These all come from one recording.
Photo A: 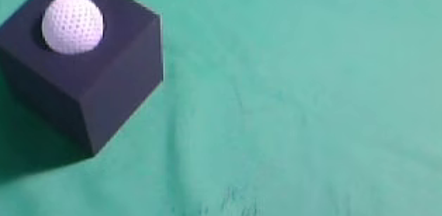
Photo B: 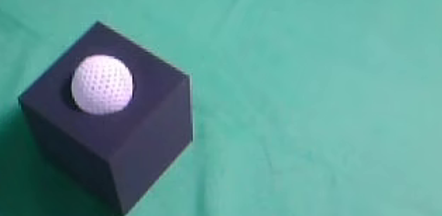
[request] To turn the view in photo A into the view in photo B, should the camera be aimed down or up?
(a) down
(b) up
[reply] b
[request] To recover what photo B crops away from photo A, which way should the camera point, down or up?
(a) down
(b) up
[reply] a
